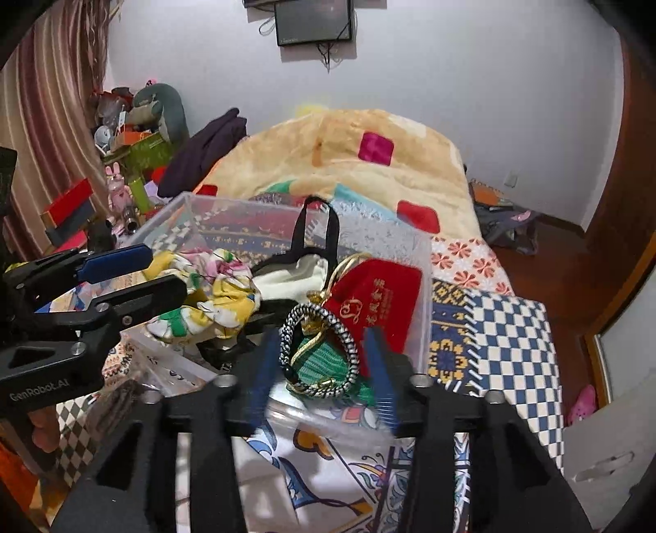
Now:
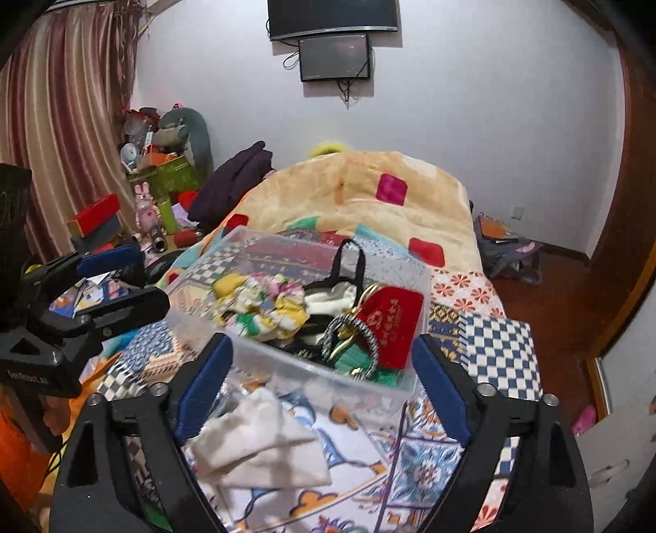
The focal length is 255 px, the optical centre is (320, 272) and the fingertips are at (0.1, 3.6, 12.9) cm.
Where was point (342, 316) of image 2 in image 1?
[304, 304]
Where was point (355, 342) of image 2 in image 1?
[325, 340]
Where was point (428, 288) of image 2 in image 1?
[424, 259]
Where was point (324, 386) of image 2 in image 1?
[278, 410]
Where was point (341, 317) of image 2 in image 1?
[304, 305]
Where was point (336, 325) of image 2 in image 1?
[297, 318]
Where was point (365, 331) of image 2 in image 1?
[337, 325]
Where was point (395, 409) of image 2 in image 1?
[384, 429]
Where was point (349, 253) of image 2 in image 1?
[319, 216]
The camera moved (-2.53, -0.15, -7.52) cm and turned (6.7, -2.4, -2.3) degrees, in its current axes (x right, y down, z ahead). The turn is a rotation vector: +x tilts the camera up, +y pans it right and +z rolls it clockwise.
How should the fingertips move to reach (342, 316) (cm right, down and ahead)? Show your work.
Match in image 1: (304, 304)
Lens distortion: small
With the camera's turn undone = (304, 304) rotated by (-6.7, 2.4, 2.3) degrees = (313, 334)
Shift in x = 313 - 342 = -29 px
Pixels from centre = 313 - 320 = -7 px
Depth = (focal length · move right - pixels from centre · move ahead) / shift = (255 · (-2.53) - (-7) · (-7.52)) / (-29) = (-645.15 - 52.64) / (-29) = -697.79 / (-29) = 24.1 cm
Right of the camera ≈ 2.0 cm
Down from the camera ≈ 4.3 cm
Offset = (right, down, depth) - fingertips = (2.0, 4.3, 24.1) - (0.1, 3.6, 12.9) = (1.9, 0.7, 11.2) cm
Between the fingers? no
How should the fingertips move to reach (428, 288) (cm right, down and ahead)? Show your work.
Match in image 1: (424, 259)
Lens distortion: too large to triangulate
Depth by eye ≈ 24.4 cm
Right of the camera ≈ 11.0 cm
Down from the camera ≈ 1.6 cm
Offset = (right, down, depth) - fingertips = (11.0, 1.6, 24.4) - (0.1, 3.6, 12.9) = (10.9, -2.0, 11.5) cm
Between the fingers? no
